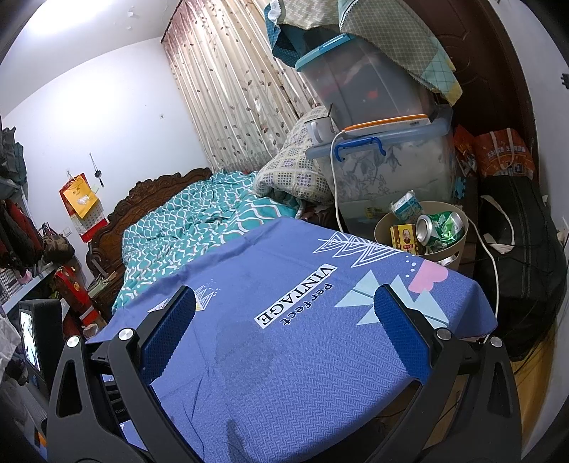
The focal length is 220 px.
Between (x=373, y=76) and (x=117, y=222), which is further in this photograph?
(x=117, y=222)

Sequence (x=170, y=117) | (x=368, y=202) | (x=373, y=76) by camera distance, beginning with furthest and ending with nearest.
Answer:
(x=170, y=117)
(x=368, y=202)
(x=373, y=76)

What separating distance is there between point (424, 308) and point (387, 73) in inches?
21.69

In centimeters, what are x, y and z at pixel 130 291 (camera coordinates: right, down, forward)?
(-62.5, 25.2, 70.6)

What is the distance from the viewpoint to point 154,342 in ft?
0.214

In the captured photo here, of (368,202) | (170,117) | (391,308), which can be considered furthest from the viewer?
(170,117)

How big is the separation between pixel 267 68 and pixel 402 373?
1703 mm

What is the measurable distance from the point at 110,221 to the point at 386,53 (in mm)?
2530

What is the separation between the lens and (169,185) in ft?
7.110

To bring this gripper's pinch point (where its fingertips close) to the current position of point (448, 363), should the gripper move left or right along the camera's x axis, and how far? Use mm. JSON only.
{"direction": "right", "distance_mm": 53}

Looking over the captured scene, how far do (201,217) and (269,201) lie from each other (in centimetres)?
71.2

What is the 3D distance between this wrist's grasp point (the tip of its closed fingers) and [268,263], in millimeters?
395

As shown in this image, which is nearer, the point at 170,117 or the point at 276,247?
the point at 276,247

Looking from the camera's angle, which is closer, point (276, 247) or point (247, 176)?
point (276, 247)

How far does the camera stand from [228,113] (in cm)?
181.1

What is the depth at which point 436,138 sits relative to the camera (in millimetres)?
400

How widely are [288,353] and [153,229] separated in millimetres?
1894

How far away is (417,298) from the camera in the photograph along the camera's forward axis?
0.242 metres

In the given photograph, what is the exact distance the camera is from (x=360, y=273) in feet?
1.133

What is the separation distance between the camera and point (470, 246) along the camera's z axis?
497 millimetres

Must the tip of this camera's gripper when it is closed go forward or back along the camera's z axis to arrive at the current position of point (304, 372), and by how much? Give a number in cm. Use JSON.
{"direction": "forward", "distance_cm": 9.5}

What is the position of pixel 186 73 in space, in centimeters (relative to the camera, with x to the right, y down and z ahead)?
(-112.6, -178.5, 185.7)

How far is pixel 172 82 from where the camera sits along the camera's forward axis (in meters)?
2.047

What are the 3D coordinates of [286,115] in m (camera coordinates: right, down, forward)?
(0.018, -0.814, 1.425)

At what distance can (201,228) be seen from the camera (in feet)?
4.172

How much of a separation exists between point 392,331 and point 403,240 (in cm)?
39.8

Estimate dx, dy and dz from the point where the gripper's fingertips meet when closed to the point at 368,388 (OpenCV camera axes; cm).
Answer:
(8.7, 13.0, 4.3)
